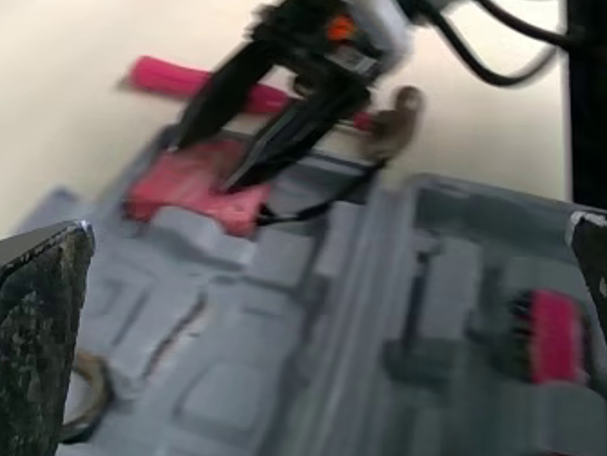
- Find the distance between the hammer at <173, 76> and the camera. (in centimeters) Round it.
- Seen from the camera, the hammer at <173, 76> lies at a depth of 43 centimeters.
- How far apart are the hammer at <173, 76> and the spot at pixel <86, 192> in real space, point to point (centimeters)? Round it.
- In the real scene, the hammer at <173, 76> and the spot at pixel <86, 192> are separated by 11 centimeters, point to point.
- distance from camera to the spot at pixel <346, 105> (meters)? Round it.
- The range from the camera to the spot at pixel <346, 105> is 0.33 meters.
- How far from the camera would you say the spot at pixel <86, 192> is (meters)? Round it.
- From the lens, the spot at pixel <86, 192> is about 0.36 meters away.
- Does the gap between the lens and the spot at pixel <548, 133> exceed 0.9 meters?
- nope
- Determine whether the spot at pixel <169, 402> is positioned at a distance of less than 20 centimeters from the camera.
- nope
